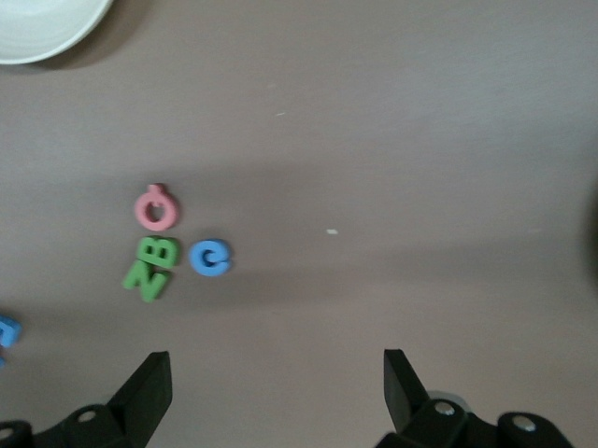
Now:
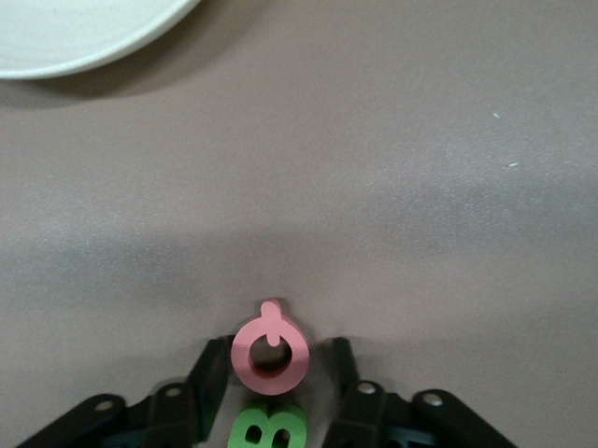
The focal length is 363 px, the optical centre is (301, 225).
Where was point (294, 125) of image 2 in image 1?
[165, 88]
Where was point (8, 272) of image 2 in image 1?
[22, 166]
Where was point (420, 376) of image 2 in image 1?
[234, 226]
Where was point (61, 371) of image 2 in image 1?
[55, 218]
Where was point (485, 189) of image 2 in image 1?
[267, 127]
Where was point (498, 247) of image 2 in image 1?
[274, 160]
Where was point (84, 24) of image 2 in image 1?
[44, 24]
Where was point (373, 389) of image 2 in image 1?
on the gripper
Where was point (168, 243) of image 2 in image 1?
[103, 152]
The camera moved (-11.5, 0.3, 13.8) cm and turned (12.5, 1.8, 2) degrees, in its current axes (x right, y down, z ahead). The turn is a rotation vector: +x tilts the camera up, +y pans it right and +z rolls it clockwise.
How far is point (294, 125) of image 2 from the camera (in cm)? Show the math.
Same point in image 1: (165, 88)
Lens distortion: small
Without the rotation = (165, 88) rotated by (-12.5, -1.8, -2) degrees = (156, 176)
Shift in x = 156 - 294 = -138 px
Pixels from centre = 156 - 301 = -145 px
Depth = (focal length · move right - pixels from centre · move ahead) / shift = (363 · (-11.5) - (-145) · 13.8) / (-138) = (-4174.5 - (-2001)) / (-138) = -2173.5 / (-138) = 15.8 cm
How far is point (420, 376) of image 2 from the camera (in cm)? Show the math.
Same point in image 1: (234, 226)
Lens distortion: small
Without the rotation = (234, 226) rotated by (-12.5, -1.8, -2) degrees = (222, 309)
Shift in x = 222 - 420 = -198 px
Pixels from centre = 222 - 301 = -79 px
Depth = (focal length · move right - pixels from centre · move ahead) / shift = (363 · (-11.5) - (-79) · 13.8) / (-198) = (-4174.5 - (-1090.2)) / (-198) = -3084.3 / (-198) = 15.6 cm
